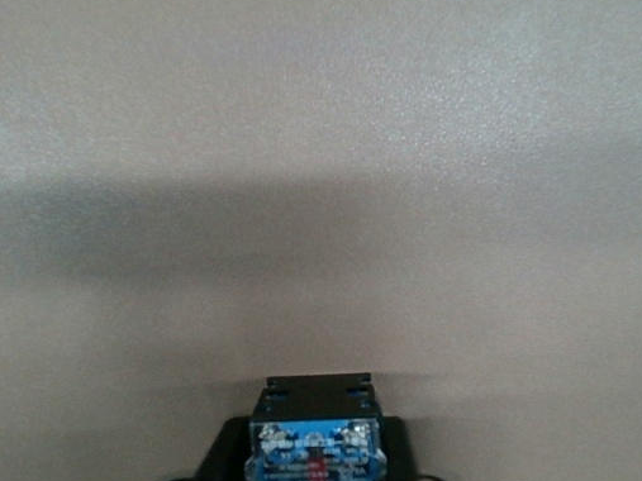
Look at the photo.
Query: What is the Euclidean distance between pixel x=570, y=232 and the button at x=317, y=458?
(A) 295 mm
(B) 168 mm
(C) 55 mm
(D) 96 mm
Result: (D) 96 mm
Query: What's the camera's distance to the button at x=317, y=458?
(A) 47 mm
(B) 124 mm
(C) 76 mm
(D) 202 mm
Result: (B) 124 mm
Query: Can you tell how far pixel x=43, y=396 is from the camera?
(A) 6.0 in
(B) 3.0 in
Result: (A) 6.0 in
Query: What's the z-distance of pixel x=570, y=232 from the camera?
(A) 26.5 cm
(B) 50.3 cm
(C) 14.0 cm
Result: (C) 14.0 cm
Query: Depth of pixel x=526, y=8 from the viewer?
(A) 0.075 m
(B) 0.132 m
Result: (B) 0.132 m
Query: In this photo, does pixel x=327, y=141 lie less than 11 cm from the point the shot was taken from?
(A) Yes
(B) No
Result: (B) No
